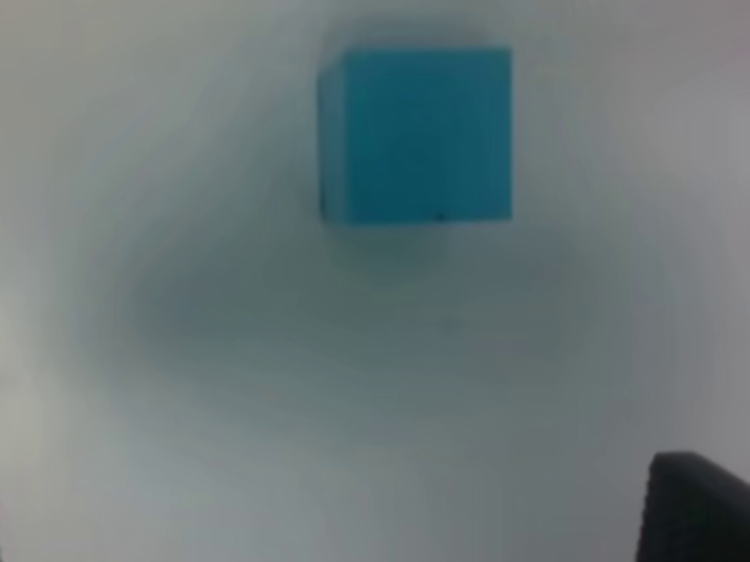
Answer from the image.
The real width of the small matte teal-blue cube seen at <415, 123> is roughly 4 cm.
